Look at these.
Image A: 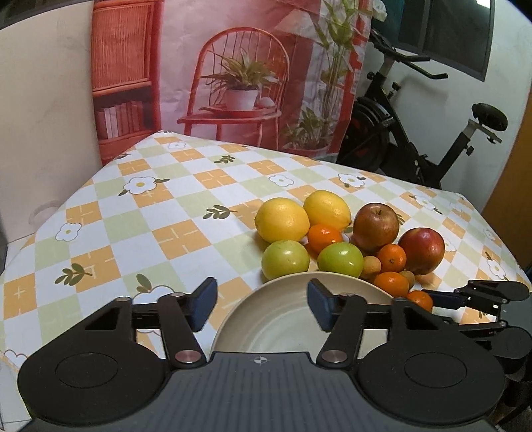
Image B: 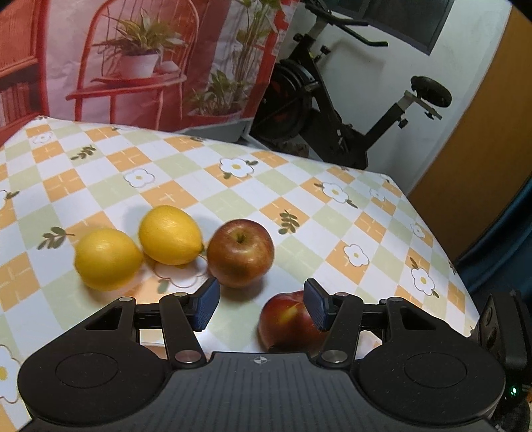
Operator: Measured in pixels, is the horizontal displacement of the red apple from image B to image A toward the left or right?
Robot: right
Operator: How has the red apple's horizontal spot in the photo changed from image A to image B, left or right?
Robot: left
